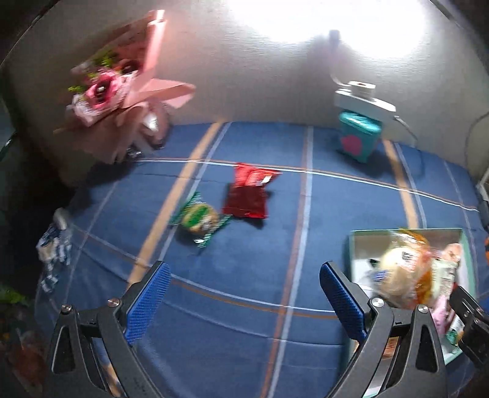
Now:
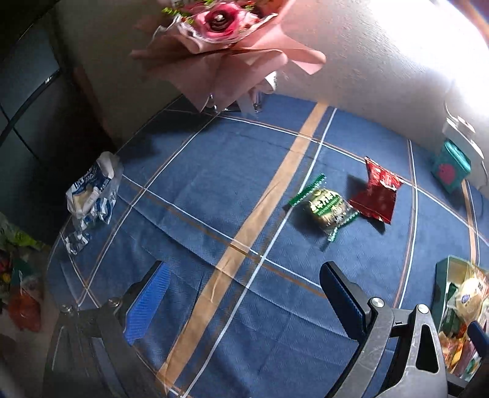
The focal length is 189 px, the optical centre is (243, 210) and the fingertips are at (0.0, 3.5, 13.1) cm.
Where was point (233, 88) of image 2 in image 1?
[125, 141]
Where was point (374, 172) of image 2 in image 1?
[240, 175]
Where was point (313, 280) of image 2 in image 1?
[194, 281]
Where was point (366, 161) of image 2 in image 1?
[237, 166]
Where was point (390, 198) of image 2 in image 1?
[259, 194]
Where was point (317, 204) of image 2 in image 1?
[189, 218]
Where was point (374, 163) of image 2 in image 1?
[249, 164]
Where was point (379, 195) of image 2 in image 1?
[247, 194]
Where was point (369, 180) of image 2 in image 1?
[235, 184]
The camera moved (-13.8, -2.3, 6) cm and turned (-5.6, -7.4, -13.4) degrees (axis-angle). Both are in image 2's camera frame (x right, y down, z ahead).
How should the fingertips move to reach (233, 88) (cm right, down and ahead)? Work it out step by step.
Match in image 1: (125, 141)
Lens distortion: too large to triangulate
Estimated depth ≈ 24.7 cm
Right of the camera ≈ -1.6 cm
Down from the camera ≈ -18.9 cm
From the fingertips = (right, down, depth) - fingertips = (-1.6, -18.9, 24.7) - (0.0, 3.5, 13.1) = (-1.6, -22.4, 11.6) cm
Between the fingers? no
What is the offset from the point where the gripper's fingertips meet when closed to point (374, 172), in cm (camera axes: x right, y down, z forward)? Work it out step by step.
Match in image 1: (240, 175)
Lens distortion: too large to triangulate
Estimated depth ≈ 21.4 cm
Right of the camera ≈ 18.4 cm
Down from the camera ≈ -5.3 cm
From the fingertips = (right, down, depth) - fingertips = (18.4, -5.3, 21.4) - (0.0, 3.5, 13.1) = (18.4, -8.8, 8.3) cm
Between the fingers? no
